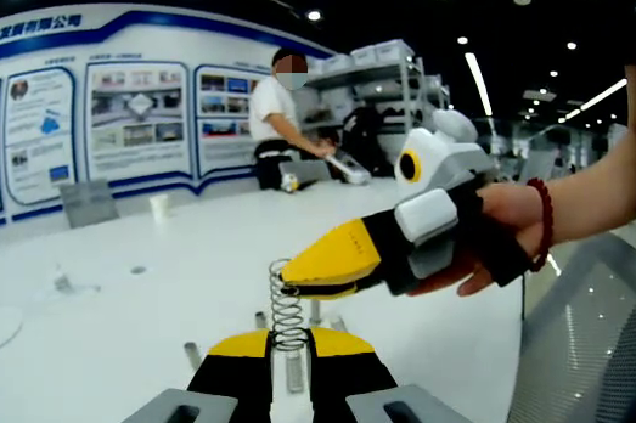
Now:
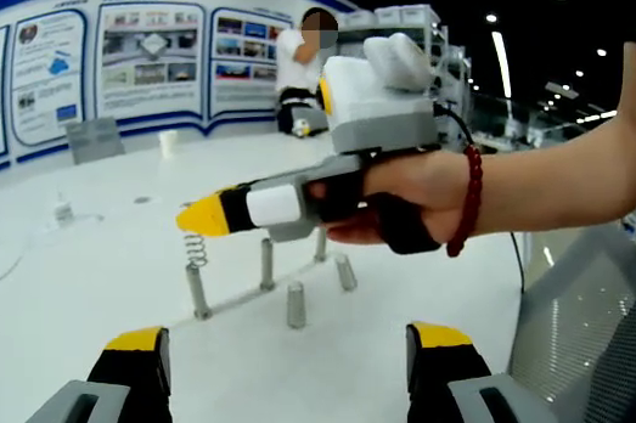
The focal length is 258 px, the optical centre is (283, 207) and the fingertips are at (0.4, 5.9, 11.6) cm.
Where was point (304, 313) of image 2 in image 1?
[302, 379]
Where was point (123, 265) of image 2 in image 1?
[125, 338]
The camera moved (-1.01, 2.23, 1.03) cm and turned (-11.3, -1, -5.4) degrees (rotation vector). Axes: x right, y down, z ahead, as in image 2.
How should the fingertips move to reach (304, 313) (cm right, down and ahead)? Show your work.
In image 1: (302, 379)
Lens distortion: too large to triangulate
Estimated depth: about 22.7 cm
Right of the camera: about 2.0 cm
Down from the camera: about 9.9 cm
Offset = (right, down, depth) - fingertips = (2.0, 9.9, 22.7) - (0.4, 5.9, 11.6) = (1.6, 4.0, 11.1) cm
Is that point where the fingertips would close? no
